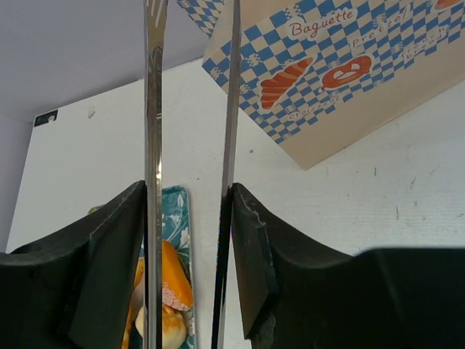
After a left-right mirror of this image, would the part of the bag at pixel (345, 55) sit in the left or right half? -> left
Which half of the photo should I crop off to keep the part of the bag at pixel (345, 55), right or left? -> left
